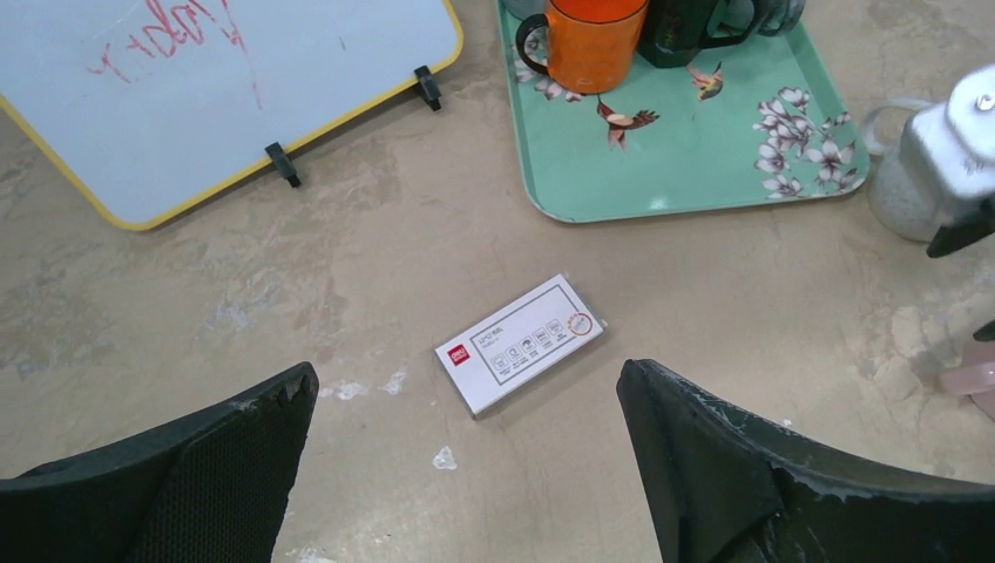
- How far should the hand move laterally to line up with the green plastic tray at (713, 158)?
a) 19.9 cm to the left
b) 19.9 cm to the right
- b
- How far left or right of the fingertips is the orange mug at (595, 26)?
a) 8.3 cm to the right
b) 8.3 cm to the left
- a
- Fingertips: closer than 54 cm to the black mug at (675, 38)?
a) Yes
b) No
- a
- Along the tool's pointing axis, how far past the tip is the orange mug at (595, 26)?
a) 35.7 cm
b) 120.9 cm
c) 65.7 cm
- a
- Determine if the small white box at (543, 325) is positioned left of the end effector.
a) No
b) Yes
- a
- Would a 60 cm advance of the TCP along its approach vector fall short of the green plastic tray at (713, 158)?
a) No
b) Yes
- a
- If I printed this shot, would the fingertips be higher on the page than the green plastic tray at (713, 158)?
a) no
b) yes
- a
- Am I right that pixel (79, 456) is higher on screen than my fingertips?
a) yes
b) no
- b
